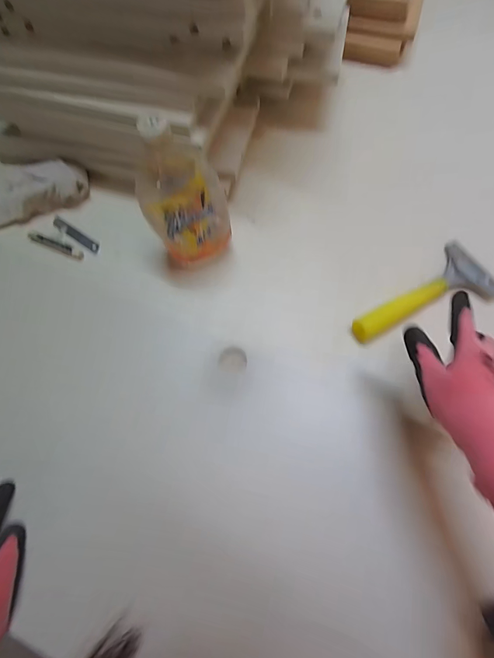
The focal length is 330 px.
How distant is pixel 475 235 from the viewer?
0.56 meters

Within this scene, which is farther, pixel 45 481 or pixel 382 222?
pixel 382 222

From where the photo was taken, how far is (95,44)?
0.45m

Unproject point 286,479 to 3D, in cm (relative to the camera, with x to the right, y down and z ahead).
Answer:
(5.0, 18.8, 41.4)

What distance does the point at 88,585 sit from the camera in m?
0.43

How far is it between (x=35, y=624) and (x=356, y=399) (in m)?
0.46

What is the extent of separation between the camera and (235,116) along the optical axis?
53.1 centimetres

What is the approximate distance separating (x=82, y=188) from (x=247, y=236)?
0.886 feet

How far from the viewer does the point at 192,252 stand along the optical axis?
1.469 ft

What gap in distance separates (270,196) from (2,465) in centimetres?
51.4

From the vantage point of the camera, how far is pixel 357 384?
1.350 feet

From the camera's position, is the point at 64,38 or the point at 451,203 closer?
the point at 64,38

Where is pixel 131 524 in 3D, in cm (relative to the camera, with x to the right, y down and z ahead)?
(-17.0, 28.7, 48.4)

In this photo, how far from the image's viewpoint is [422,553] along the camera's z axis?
1.099ft

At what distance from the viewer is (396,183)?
59.2cm

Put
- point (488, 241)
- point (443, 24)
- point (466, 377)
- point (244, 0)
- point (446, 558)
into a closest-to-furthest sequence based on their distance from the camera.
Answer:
point (466, 377) → point (446, 558) → point (244, 0) → point (488, 241) → point (443, 24)

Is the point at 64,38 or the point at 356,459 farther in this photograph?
the point at 64,38

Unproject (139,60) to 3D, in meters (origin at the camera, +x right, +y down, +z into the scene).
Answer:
(-0.149, -0.374, 0.459)

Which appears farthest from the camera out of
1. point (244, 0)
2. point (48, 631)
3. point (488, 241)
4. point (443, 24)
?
point (443, 24)

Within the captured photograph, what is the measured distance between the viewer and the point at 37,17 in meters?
0.42

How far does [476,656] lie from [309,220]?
1.786ft

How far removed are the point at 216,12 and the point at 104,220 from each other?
0.992 feet

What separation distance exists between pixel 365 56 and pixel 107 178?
21.44 inches
